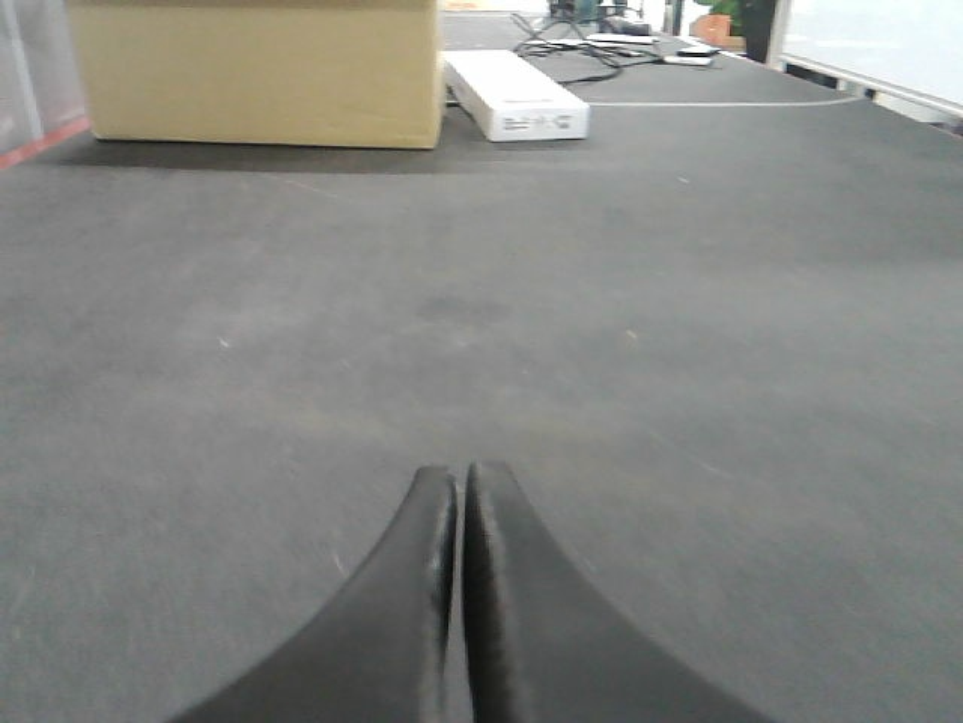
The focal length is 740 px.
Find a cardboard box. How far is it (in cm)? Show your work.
Pixel: (229, 71)
Edge pixels: (82, 73), (440, 73)
Size in pixels = 440 - 82 = 358 px
True size ≈ 44.9 cm
Depth = focal length · true size / size in pixels = 740 · 44.9 / 358 = 92.8 cm
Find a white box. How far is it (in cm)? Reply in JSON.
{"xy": [516, 104], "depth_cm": 105.2}
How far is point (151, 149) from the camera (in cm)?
97.8
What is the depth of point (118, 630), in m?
0.296
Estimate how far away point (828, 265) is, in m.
0.643
